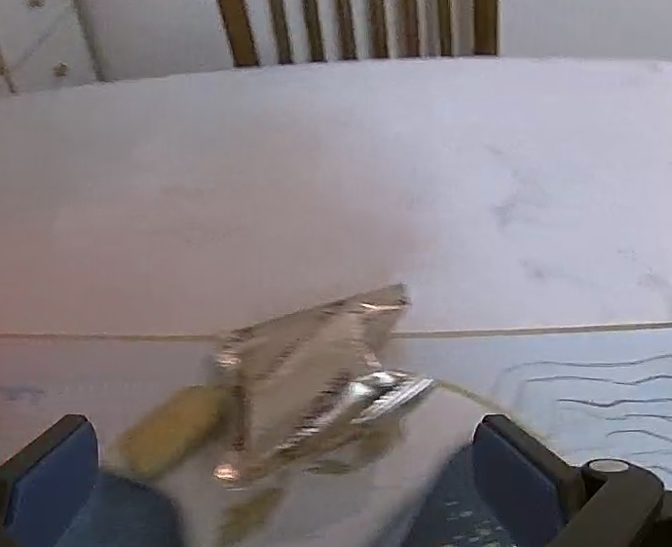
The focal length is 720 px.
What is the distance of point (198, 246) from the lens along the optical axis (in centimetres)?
44.3

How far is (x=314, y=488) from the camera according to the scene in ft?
1.00

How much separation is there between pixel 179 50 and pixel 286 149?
0.89m

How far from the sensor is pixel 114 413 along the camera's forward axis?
1.141 feet

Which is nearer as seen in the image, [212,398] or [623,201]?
[212,398]

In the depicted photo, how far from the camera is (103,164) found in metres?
0.53

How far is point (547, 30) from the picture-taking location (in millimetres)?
1233

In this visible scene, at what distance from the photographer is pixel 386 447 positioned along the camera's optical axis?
1.044ft

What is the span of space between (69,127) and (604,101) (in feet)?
1.42

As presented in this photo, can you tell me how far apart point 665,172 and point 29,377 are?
0.41 metres

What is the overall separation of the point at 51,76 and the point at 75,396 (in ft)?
3.03

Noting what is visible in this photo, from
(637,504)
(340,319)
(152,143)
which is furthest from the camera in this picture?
(152,143)

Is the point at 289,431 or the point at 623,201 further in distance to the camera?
the point at 623,201

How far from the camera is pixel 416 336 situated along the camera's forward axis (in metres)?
0.37

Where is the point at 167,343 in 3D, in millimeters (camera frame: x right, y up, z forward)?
(-90, -38, 382)

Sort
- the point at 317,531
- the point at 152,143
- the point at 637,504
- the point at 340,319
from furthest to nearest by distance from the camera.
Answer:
the point at 152,143, the point at 340,319, the point at 317,531, the point at 637,504

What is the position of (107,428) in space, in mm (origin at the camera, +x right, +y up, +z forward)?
(-111, -76, 341)

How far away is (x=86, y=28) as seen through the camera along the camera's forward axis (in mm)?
1273

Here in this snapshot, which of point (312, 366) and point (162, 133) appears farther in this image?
point (162, 133)

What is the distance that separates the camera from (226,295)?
0.41 m

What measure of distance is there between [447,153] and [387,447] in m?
0.23

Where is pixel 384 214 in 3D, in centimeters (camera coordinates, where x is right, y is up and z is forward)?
(2.9, 3.5, 44.3)

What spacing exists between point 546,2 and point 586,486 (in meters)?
1.26
